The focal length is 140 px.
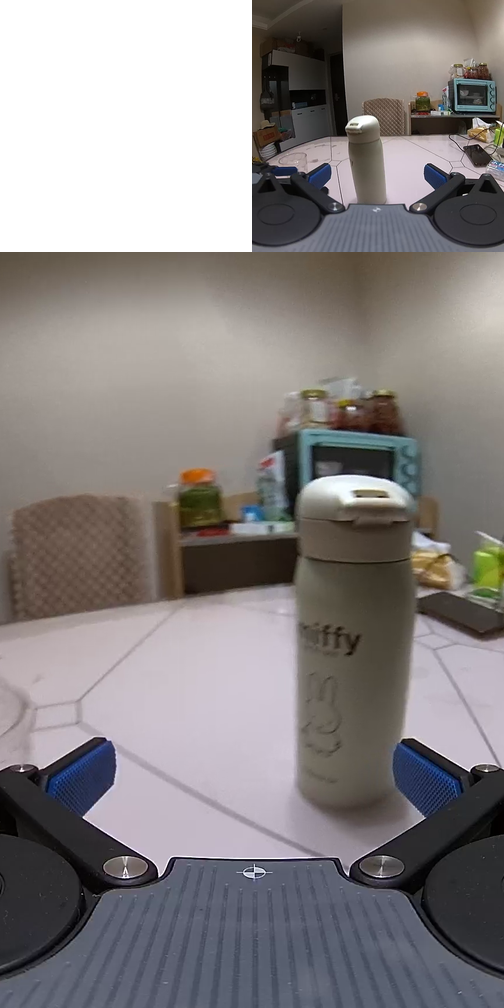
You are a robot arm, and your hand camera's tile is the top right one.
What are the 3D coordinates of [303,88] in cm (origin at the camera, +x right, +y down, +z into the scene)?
(-144.4, -75.3, 248.5)

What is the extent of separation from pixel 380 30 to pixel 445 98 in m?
1.06

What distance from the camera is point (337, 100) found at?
3.29 metres

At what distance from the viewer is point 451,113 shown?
1.17m

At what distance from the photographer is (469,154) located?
1.440 ft

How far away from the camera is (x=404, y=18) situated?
1.31 metres

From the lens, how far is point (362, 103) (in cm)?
148.5

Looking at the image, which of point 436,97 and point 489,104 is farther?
point 436,97

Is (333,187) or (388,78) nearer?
(333,187)

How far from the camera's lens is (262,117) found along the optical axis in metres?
1.84

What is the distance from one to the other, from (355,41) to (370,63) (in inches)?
14.50

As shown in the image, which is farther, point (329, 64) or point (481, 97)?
point (329, 64)

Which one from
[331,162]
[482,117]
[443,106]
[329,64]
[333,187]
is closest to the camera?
[333,187]

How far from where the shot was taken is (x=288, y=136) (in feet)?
6.99

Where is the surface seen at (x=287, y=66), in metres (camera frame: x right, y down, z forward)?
(-1.573, -1.049, 1.995)

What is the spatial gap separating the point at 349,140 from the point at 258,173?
0.18 meters

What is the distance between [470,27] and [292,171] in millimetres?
1986

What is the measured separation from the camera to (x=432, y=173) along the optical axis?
0.12 meters

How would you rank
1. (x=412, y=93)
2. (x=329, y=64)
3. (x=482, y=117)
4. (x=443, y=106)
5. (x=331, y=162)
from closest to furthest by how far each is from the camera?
(x=331, y=162) → (x=482, y=117) → (x=443, y=106) → (x=412, y=93) → (x=329, y=64)

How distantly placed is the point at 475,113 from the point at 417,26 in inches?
44.07

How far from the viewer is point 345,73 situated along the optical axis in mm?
1625

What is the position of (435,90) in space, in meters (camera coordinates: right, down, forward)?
(0.611, -0.383, 1.412)

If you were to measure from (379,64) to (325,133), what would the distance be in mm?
2185
